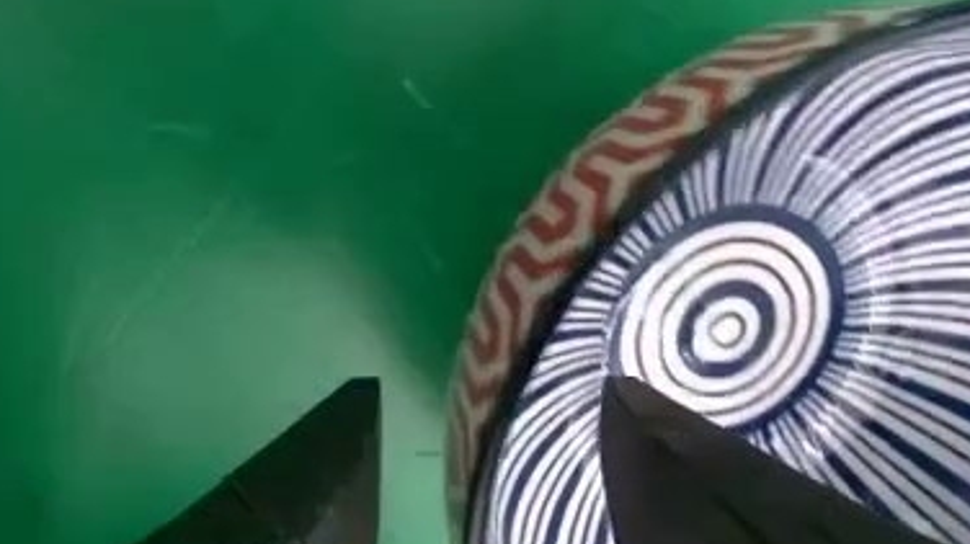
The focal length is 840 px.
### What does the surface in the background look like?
It is a smooth, slightly shiny green surface with a few light scratches.

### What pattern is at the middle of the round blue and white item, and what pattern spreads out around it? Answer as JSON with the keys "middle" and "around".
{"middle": "concentric rings", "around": "radiating stripes"}

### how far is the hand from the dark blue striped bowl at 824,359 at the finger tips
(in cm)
5.3cm

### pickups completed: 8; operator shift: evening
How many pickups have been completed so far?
So far, 8 pickups have been completed.

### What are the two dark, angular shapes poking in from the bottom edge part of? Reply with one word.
Gripper

